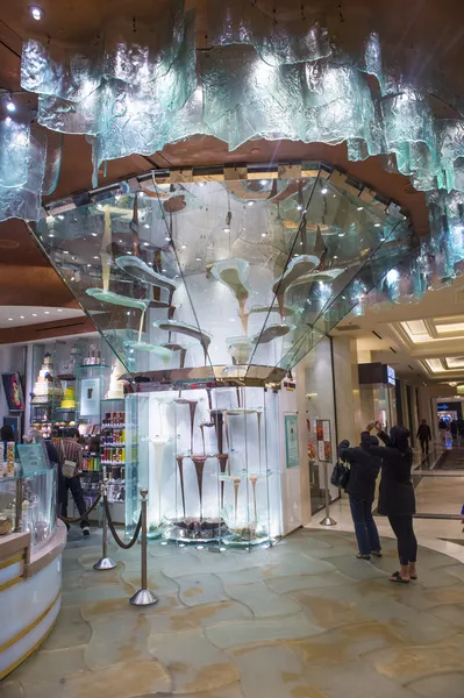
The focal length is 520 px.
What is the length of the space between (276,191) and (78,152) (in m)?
1.57

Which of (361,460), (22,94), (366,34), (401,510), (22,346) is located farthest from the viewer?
(22,346)

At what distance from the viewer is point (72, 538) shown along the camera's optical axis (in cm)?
750

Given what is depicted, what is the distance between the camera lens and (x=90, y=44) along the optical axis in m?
2.62

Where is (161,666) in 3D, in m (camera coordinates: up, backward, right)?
(-2.07, -3.37, -0.46)

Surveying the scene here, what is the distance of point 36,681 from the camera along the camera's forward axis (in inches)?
127

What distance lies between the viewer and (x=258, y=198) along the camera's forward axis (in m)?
4.43

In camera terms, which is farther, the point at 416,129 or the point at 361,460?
the point at 361,460

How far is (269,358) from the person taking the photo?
6809 mm

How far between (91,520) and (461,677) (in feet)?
21.9

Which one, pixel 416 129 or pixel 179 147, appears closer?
pixel 416 129

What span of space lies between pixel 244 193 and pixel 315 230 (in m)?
0.80

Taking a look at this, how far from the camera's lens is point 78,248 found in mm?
5168

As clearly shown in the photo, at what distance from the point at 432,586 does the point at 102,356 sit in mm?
6544

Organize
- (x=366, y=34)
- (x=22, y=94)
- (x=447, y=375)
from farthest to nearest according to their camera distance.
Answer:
(x=447, y=375) > (x=22, y=94) > (x=366, y=34)

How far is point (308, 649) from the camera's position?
11.7 ft

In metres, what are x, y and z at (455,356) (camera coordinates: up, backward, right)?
(-0.23, -15.82, 6.83)

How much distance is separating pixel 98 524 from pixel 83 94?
7195 millimetres

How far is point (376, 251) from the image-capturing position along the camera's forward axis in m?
5.48

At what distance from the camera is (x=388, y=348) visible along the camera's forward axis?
555 inches

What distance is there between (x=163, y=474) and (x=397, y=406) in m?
14.9

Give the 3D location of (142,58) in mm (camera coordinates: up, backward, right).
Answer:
(1410, -2512, -435)

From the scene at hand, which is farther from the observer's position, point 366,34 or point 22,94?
point 22,94
